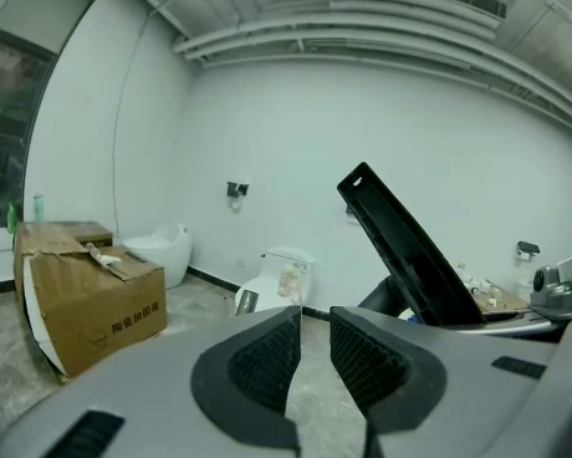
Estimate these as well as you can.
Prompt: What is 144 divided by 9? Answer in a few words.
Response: It is 16

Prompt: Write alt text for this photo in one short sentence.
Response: A gripper's view of a white-walled room with toilets, a cardboard box and exposed ceiling pipes.

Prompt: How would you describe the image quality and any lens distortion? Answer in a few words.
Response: Slightly soft, with wide-angle distortion

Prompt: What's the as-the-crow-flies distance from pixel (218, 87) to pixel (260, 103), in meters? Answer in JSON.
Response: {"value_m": 0.66}

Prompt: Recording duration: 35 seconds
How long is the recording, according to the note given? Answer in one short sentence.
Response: The recording is 35 seconds long.

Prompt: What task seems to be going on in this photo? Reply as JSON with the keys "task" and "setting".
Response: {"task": "unclear; an open gripper is in a room with toilets, with nothing held", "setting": "indoor room with white walls and toilets"}

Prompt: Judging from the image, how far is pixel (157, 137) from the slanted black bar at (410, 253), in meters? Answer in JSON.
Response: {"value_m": 2.46}

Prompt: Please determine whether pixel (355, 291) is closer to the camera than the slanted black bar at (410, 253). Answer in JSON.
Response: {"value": false}

